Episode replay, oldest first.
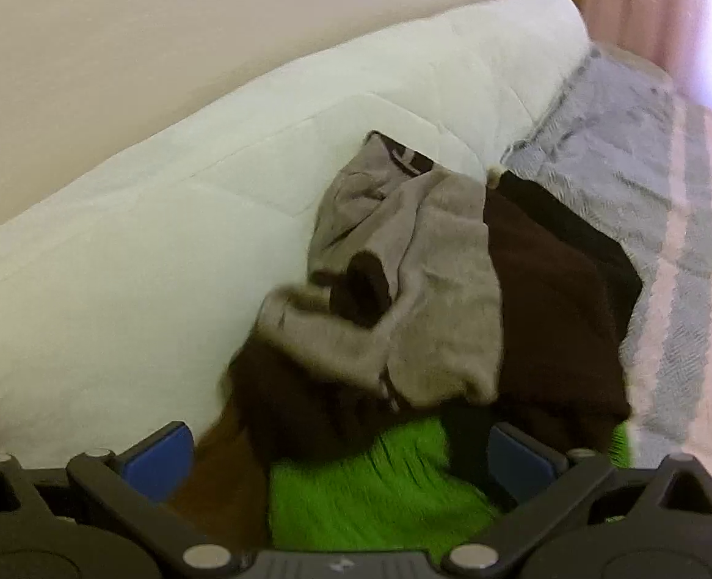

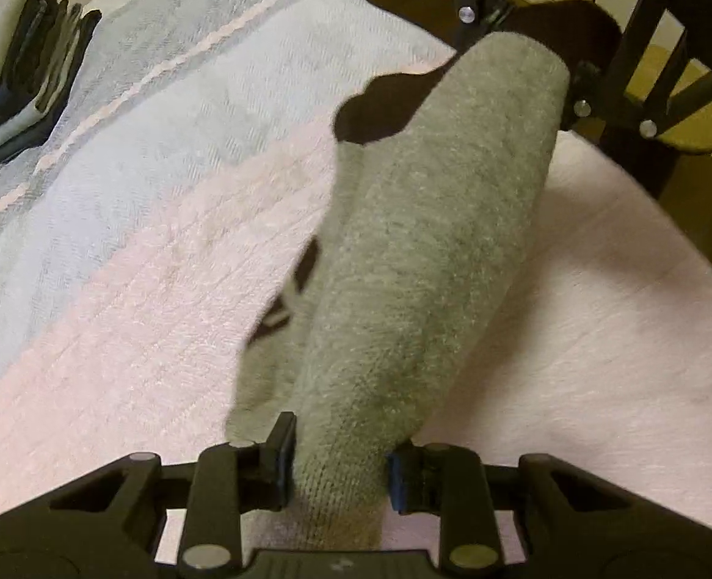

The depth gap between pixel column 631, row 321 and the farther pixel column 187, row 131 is six inches.
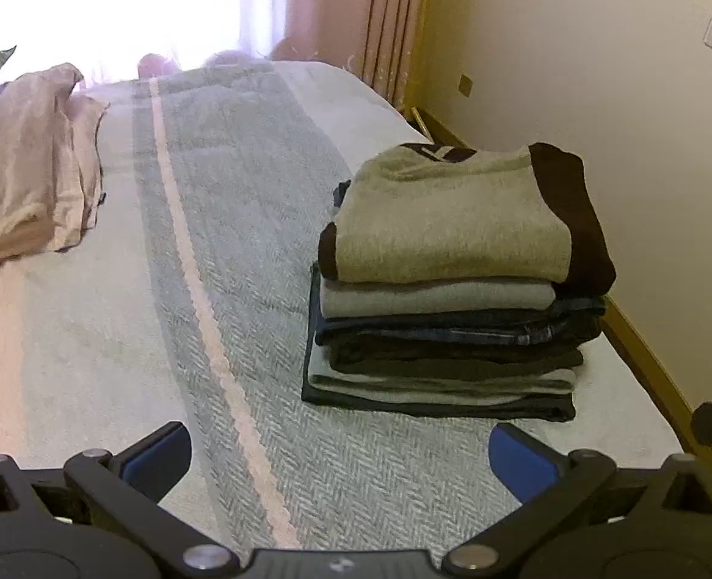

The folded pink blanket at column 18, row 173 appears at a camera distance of twenty-three inches.
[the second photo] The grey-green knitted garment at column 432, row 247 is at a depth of five inches.
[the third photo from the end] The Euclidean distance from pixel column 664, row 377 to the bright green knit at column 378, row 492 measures fourteen inches.
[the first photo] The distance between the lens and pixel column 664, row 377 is sixteen inches.
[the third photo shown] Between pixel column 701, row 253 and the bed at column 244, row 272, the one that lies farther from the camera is pixel column 701, row 253.
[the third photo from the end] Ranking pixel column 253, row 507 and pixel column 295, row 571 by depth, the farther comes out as pixel column 253, row 507.
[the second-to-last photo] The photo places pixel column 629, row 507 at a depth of three inches.
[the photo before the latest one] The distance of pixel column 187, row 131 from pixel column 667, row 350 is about eighteen inches.
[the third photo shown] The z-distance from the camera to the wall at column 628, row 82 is fifty-one inches.
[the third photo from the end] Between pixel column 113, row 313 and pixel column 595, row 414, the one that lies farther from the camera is pixel column 595, row 414.
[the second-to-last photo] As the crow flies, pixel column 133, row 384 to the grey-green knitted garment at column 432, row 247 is twelve inches.
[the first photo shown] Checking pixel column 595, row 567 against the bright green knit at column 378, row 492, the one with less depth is pixel column 595, row 567.
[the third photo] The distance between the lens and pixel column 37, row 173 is twenty-four inches.
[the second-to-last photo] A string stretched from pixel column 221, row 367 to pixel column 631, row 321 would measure twelve inches.
